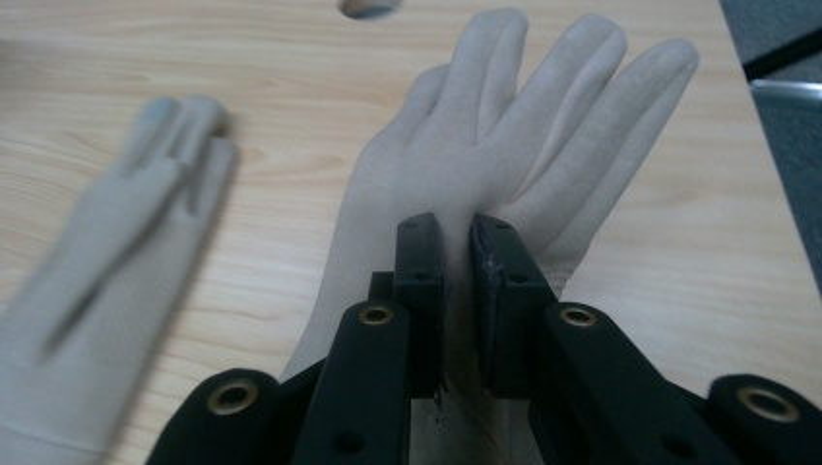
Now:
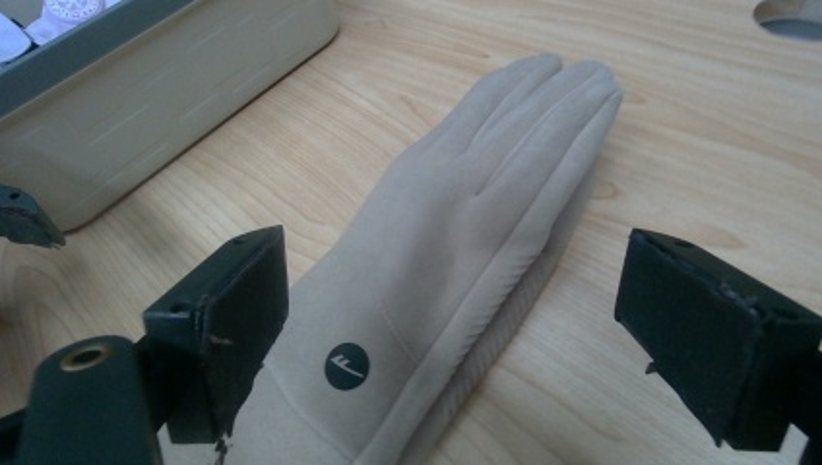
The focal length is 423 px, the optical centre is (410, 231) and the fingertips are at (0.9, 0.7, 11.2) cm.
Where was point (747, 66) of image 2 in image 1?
[339, 44]
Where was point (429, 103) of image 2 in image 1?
[97, 131]
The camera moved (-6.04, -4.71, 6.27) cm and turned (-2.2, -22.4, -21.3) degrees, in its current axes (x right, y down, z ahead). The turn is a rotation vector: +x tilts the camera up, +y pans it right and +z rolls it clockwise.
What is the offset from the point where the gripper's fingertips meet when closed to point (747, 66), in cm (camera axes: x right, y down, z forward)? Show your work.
Match in image 1: (339, 44)
Lens distortion: small
Without the rotation = (339, 44) rotated by (2.2, 22.4, 21.3) degrees = (585, 33)
Shift in x = 585 - 747 = -162 px
Pixels from centre = 585 - 410 = 175 px
Depth = (focal length * move right - pixels from centre * move ahead) / shift = (423 * (-6.04) - 175 * 6.27) / (-162) = (-2554.92 - 1097.25) / (-162) = -3652.17 / (-162) = 22.5 cm
Right of the camera ≈ 18.1 cm
Down from the camera ≈ -8.9 cm
From the fingertips = (right, down, depth) - fingertips = (18.1, -8.9, 22.5) - (0.9, 0.7, 11.2) = (17.2, -9.6, 11.3) cm
Between the fingers? no
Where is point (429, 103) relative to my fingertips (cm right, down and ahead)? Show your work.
Match in image 1: (97, 131)
Lens distortion: small
Without the rotation = (97, 131) rotated by (2.2, 22.4, 21.3) degrees = (347, 67)
Shift in x = 347 - 429 = -82 px
Pixels from centre = 347 - 410 = -63 px
Depth = (focal length * move right - pixels from centre * move ahead) / shift = (423 * (-6.04) - (-63) * 6.27) / (-82) = (-2554.92 - (-395.01)) / (-82) = -2159.91 / (-82) = 26.3 cm
Right of the camera = (x - centre x) * depth / focal length = (429 - 410) * 26.3 / 423 = 1.2 cm
Down from the camera = (y - centre y) * depth / focal length = (103 - 231) * 26.3 / 423 = -8.0 cm
From the fingertips = (right, down, depth) - fingertips = (1.2, -8.0, 26.3) - (0.9, 0.7, 11.2) = (0.3, -8.7, 15.1) cm
Between the fingers? no
